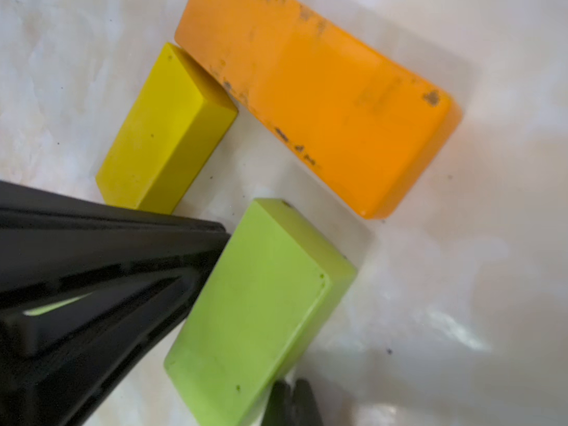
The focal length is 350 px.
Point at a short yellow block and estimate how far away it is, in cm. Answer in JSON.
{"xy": [181, 114], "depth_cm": 10.9}
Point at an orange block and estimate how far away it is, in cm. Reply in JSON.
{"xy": [365, 121], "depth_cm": 7.5}
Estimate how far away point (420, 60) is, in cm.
8.3
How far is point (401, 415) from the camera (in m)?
0.083
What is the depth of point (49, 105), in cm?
20.1
